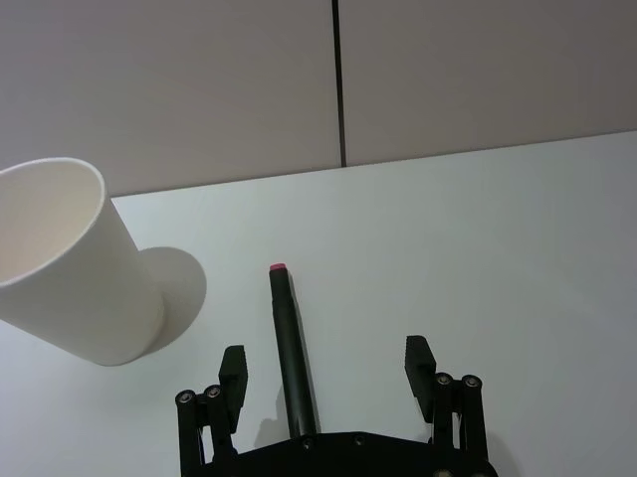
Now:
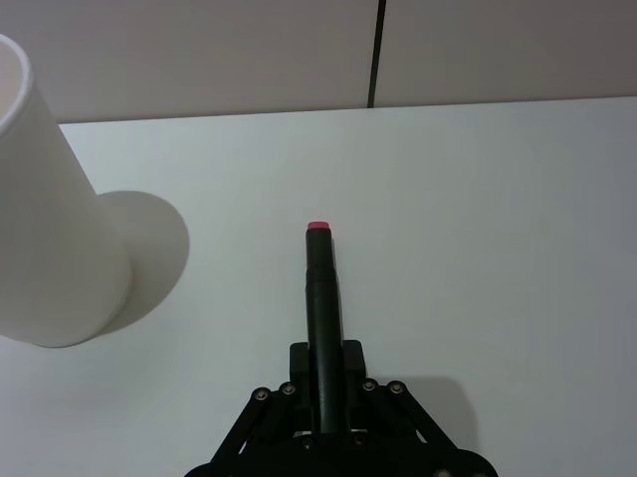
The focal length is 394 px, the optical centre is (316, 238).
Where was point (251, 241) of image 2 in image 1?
[252, 280]
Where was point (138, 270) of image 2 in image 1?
[169, 307]
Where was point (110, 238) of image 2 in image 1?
[149, 284]
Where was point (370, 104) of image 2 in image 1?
[343, 163]
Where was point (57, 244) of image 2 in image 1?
[117, 290]
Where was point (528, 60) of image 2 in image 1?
[463, 122]
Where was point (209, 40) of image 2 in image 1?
[215, 131]
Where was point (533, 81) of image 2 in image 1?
[473, 137]
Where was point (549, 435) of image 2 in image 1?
hidden
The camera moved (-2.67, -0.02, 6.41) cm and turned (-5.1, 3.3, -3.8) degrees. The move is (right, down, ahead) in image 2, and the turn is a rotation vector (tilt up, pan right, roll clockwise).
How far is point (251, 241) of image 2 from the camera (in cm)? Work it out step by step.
Same point in image 1: (252, 280)
Lens distortion: small
With the camera's turn undone = (252, 280) rotated by (5.1, -3.3, 3.8) degrees = (227, 240)
Parallax in x = 227 − 251 = -24 px
Pixels from centre = 227 − 316 = -89 px
Depth = (focal length × move right − pixels from centre × move ahead) ÷ parallax = (394 × (-2.67) − (-89) × 6.41) ÷ (-24) = (-1051.98 − (-570.49)) ÷ (-24) = -481.49 ÷ (-24) = 20.1 cm
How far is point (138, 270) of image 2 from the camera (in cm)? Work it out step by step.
Same point in image 1: (169, 307)
Lens distortion: small
With the camera's turn undone = (169, 307) rotated by (5.1, -3.3, 3.8) degrees = (141, 262)
Parallax in y = 262 − 270 = -8 px, too small to triangulate
Estimated depth ≈ 20.2 cm
